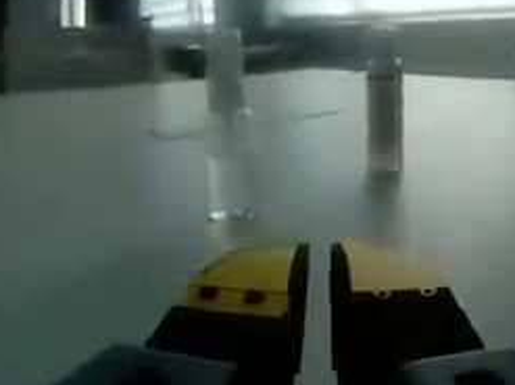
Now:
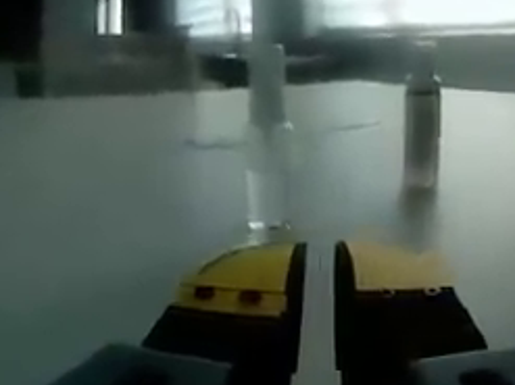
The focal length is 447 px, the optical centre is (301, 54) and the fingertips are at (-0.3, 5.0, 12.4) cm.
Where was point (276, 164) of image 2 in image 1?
[236, 150]
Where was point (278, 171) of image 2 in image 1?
[238, 158]
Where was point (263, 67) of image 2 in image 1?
[222, 55]
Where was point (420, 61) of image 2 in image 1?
[380, 46]
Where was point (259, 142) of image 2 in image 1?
[219, 129]
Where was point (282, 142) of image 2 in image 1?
[242, 129]
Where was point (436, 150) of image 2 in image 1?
[400, 135]
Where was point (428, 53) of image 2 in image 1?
[387, 38]
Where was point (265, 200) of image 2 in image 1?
[226, 187]
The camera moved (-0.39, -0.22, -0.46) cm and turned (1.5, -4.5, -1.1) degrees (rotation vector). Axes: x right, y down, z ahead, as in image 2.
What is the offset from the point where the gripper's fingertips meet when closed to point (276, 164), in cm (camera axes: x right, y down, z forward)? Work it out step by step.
In image 1: (236, 150)
Lens distortion: small
Corrected for the turn = (236, 150) rotated by (-1.5, 4.5, 1.1) degrees = (269, 161)
Disparity in x = 269 - 276 = -7 px, too small to triangulate
Estimated depth ≈ 27.9 cm
Right of the camera = (x - centre x) · depth / focal length = (276 - 301) · 27.9 / 447 = -1.6 cm
Down from the camera = (y - centre y) · depth / focal length = (164 - 54) · 27.9 / 447 = 6.9 cm
Offset = (right, down, depth) - fingertips = (-1.6, 6.9, 27.9) - (-0.3, 5.0, 12.4) = (-1.3, 1.9, 15.5) cm
Would closing now pinch that exact spot? no
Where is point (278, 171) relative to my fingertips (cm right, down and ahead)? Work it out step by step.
In image 1: (238, 158)
Lens distortion: small
Corrected for the turn = (238, 158) rotated by (-1.5, 4.5, 1.1) degrees = (271, 169)
Disparity in x = 271 - 278 = -7 px, too small to triangulate
Estimated depth ≈ 28.0 cm
Right of the camera ≈ -1.5 cm
Down from the camera ≈ 7.6 cm
Offset = (right, down, depth) - fingertips = (-1.5, 7.6, 28.0) - (-0.3, 5.0, 12.4) = (-1.2, 2.6, 15.6) cm
Would closing now pinch that exact spot? no
